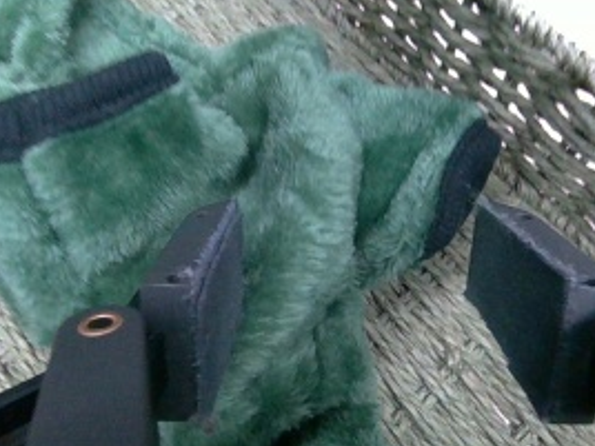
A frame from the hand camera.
The distance between the camera and the surface at (340,100) comes out to 5.5 in.
Along the camera's viewing axis, the surface at (338,382) is 5.0 in out.
Ranking the surface at (516,294) and the surface at (462,36) by depth, the farther comes out as the surface at (462,36).
The camera sees the surface at (311,194) at a depth of 4.9 in.
Between the surface at (358,125) and the surface at (387,285), the more distant from the lens is the surface at (387,285).
The vector from the surface at (358,125) to the surface at (462,36) has a length of 1.6 in.
The estimated distance from the surface at (311,194) to the surface at (340,100) is 1.3 in.
